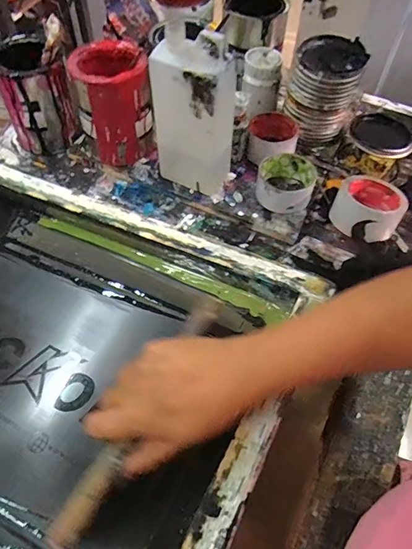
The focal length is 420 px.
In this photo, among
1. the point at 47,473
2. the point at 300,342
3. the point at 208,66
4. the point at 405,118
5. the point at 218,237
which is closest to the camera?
the point at 300,342

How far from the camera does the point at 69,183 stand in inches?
26.73

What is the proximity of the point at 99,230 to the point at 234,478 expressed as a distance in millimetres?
367

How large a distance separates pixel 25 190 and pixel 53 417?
325 millimetres

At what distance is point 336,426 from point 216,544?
0.651ft

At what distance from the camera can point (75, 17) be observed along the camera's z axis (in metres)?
1.877

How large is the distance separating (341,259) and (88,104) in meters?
0.421

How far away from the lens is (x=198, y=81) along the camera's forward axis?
1.610 ft

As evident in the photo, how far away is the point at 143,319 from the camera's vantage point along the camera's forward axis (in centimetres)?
50.8

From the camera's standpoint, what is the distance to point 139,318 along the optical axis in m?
0.508

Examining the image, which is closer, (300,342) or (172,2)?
(300,342)

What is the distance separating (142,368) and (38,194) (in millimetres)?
353

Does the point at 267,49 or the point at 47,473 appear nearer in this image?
the point at 47,473

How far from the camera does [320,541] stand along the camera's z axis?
41.1cm

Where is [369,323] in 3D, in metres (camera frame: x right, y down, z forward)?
(0.134, 0.040, 0.346)

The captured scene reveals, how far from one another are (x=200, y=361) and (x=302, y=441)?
16.88 inches

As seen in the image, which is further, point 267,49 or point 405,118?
point 405,118

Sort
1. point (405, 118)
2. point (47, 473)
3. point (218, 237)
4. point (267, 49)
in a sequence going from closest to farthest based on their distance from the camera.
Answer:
1. point (47, 473)
2. point (218, 237)
3. point (267, 49)
4. point (405, 118)

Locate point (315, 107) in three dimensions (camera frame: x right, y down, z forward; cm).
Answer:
(16.6, -25.2, 63.7)

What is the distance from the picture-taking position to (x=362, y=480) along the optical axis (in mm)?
441

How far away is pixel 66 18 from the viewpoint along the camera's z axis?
1.864m

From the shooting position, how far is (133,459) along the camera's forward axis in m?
0.336

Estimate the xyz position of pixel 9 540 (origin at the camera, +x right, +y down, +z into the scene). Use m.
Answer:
(-0.176, 0.239, 0.378)
